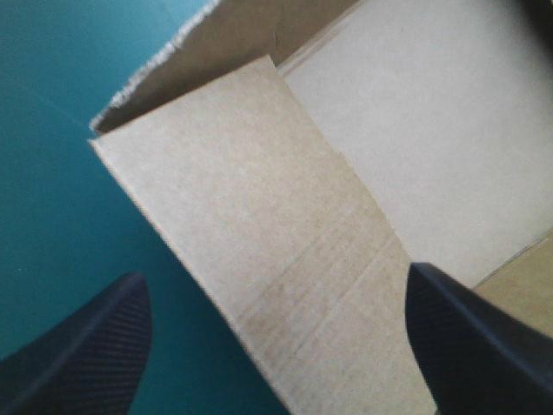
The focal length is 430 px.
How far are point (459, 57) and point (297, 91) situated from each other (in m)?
0.096

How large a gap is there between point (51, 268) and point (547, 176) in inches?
11.86

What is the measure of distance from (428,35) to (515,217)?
11.9cm

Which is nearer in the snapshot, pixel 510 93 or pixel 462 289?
pixel 462 289

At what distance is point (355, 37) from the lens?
0.249 m

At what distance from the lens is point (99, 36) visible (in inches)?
9.88

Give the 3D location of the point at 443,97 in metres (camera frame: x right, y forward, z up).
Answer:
(0.098, 0.252, 0.064)

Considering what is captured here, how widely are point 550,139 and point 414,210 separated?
89 mm

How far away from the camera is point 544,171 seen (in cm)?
25.6

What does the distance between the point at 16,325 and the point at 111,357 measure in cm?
21.7

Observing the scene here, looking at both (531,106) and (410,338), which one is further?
(531,106)

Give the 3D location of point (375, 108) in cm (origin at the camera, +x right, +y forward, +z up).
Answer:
(5.8, 25.2, 5.9)

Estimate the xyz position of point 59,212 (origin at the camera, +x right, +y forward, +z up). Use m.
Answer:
(-0.132, 0.262, -0.003)

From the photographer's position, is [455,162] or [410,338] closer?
[410,338]

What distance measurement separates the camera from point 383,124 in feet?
0.831

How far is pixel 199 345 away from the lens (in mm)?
270

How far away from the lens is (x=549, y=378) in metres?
0.067

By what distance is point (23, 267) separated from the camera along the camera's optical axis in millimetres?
266

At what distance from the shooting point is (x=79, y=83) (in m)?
0.254

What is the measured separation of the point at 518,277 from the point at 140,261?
0.731ft

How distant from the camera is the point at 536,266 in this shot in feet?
0.831
